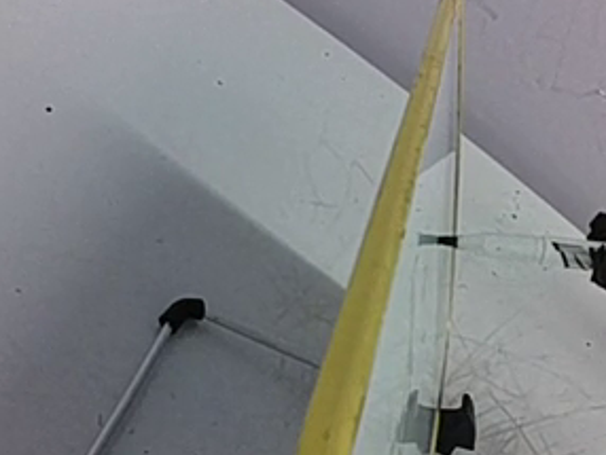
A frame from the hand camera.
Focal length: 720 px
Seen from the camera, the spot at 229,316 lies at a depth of 37.5 cm.
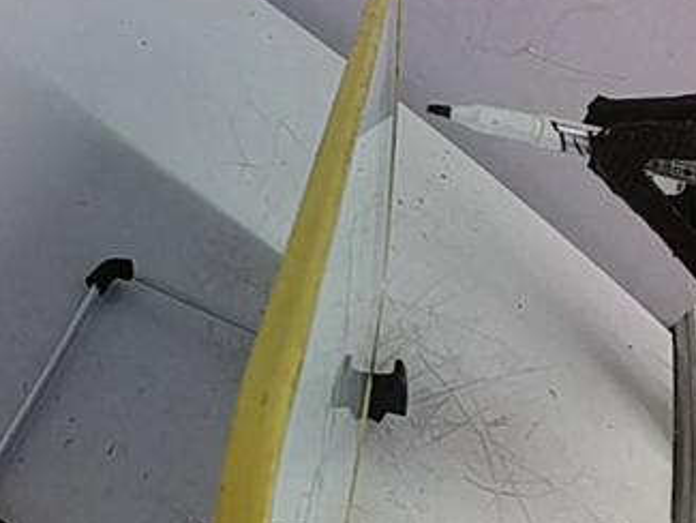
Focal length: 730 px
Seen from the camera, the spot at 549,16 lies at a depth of 62.5 cm.
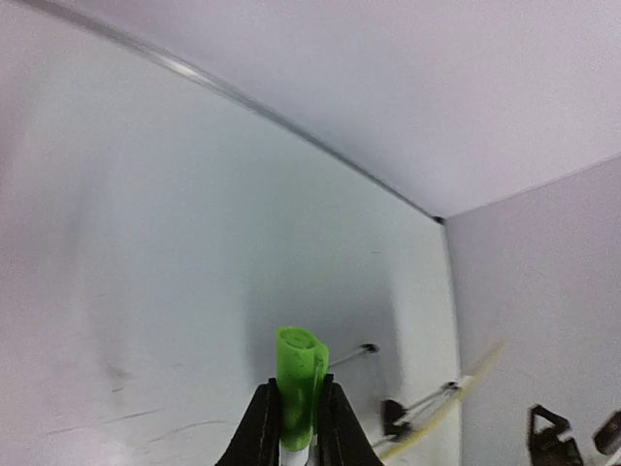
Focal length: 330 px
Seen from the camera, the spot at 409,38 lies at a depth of 38.2 cm.
